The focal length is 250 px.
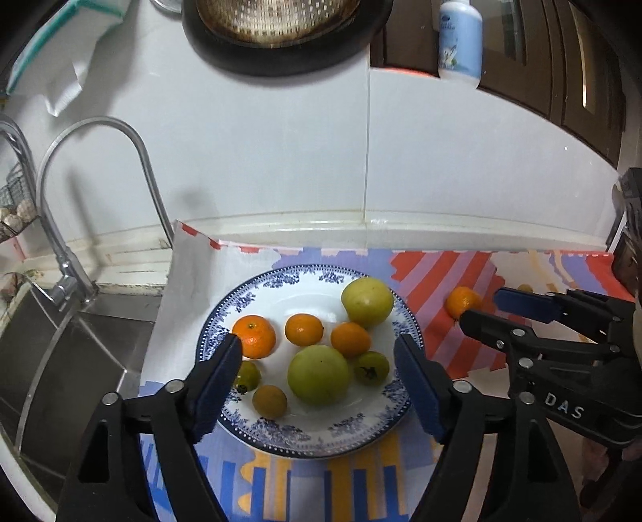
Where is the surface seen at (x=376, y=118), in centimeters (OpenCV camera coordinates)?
(6.6, -17.6, 23.5)

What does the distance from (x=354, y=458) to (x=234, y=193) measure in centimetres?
32.0

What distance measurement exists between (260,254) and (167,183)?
0.568 ft

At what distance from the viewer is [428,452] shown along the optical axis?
144 mm

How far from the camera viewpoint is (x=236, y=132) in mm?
246

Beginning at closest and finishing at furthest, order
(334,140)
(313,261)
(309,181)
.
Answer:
(334,140) → (309,181) → (313,261)

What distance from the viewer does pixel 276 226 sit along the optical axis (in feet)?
1.064

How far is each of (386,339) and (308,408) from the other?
9.9cm

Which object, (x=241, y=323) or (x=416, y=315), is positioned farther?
(x=416, y=315)

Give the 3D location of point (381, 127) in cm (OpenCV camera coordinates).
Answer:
(7.3, -16.8, 24.2)

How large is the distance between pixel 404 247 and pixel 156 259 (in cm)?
38.8

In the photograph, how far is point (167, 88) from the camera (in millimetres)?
196

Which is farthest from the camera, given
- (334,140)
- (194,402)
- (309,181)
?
(309,181)

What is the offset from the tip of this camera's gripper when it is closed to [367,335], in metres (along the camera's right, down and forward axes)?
(0.044, 0.021, 0.082)

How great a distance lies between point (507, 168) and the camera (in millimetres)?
253

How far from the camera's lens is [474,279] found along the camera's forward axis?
294mm

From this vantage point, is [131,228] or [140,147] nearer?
[140,147]

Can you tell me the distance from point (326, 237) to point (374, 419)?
0.230 metres

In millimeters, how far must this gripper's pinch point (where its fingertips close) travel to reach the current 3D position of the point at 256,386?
102

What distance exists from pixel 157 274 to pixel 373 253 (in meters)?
0.329

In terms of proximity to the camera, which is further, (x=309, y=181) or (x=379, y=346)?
(x=309, y=181)

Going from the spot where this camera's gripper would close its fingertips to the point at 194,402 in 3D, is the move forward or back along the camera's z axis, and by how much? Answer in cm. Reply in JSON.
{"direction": "back", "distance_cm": 6.6}

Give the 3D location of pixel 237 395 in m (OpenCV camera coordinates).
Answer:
(-0.069, 0.104, 0.185)

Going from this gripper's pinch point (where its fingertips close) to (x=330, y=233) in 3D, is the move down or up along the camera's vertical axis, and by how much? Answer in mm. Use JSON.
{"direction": "up", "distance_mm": 87}

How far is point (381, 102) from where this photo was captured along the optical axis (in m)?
0.221

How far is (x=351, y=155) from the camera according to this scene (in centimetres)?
26.8

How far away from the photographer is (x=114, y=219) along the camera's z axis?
1.031ft
